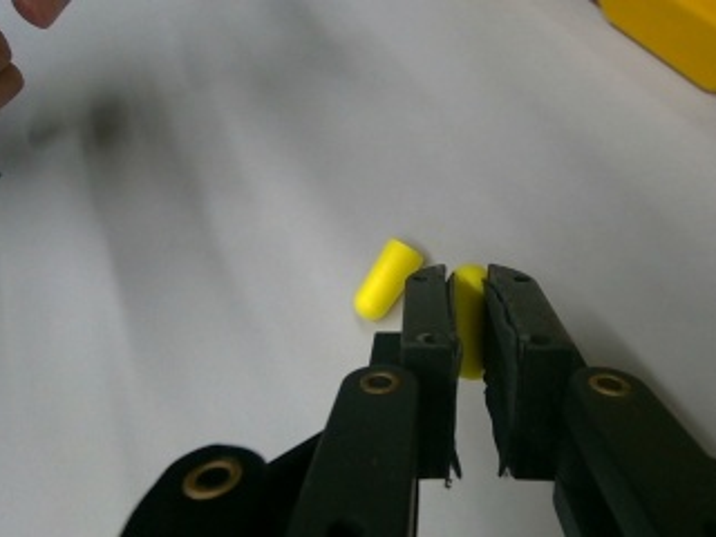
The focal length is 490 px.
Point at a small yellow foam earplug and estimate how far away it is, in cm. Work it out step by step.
Position in the image: (399, 260)
Edges: (362, 316), (408, 247)
Apparent size = √((408 - 362)² + (316 - 247)²) = 83 px
Real size ≈ 2.5 cm
Distance from the camera = focal length × real size / apparent size = 490 × 2.5 / 83 = 14.8 cm
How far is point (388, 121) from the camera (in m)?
0.185
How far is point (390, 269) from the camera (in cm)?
14.1
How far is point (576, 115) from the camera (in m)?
0.163
